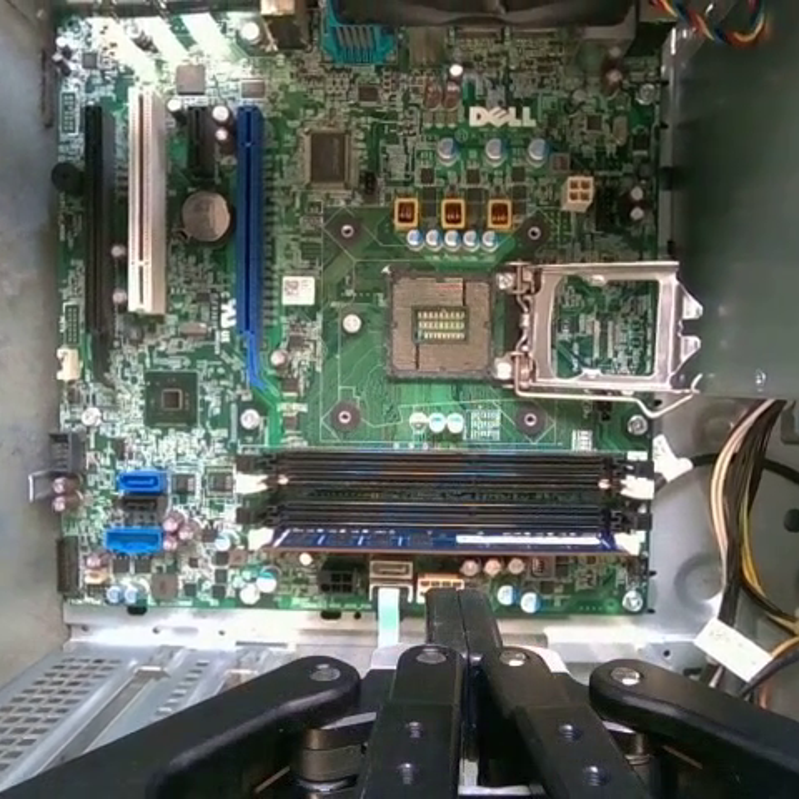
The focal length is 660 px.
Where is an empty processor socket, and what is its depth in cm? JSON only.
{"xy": [435, 320], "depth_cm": 26.7}
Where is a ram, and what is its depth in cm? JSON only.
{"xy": [443, 540], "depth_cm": 25.0}
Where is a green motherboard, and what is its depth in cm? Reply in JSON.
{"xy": [360, 250], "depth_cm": 26.8}
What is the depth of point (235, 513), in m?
0.274
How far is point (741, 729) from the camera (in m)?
0.092
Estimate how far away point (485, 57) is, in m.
0.263
